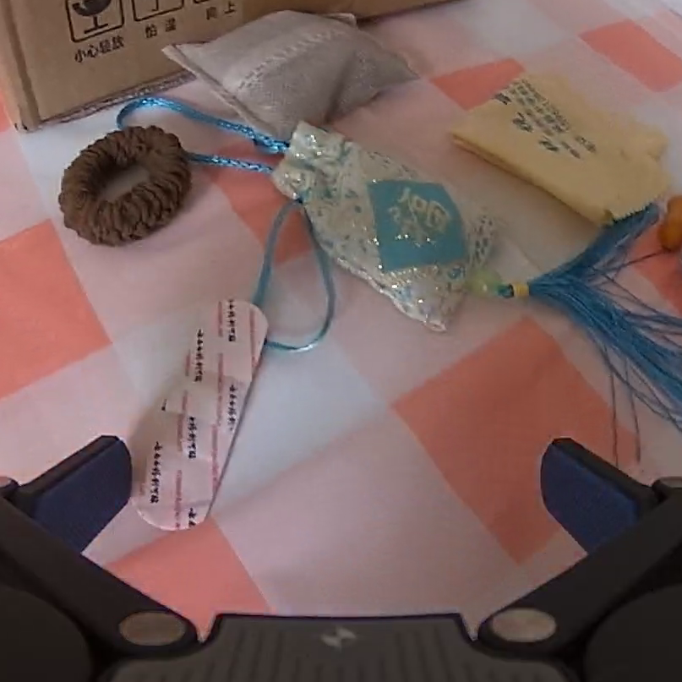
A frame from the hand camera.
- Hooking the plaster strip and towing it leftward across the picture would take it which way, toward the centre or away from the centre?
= away from the centre
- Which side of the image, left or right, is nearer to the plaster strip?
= left
